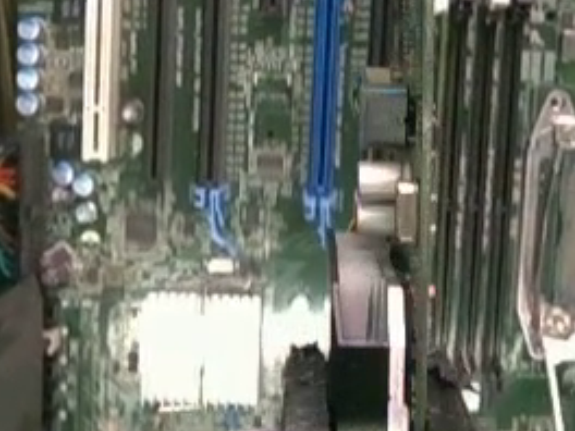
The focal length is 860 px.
<question>Distance of point <310, 168> from camera < 60 cm? (yes/no)</question>
<answer>yes</answer>
<question>How far is the motherboard @ <266, 129> from where the picture was taken?</question>
<answer>about 32.1 cm</answer>
<question>Is point <465, 373> at less than 70 cm from the camera? (yes/no)</question>
<answer>yes</answer>
<question>distance camera point <218, 225></question>
<answer>about 31.8 cm</answer>
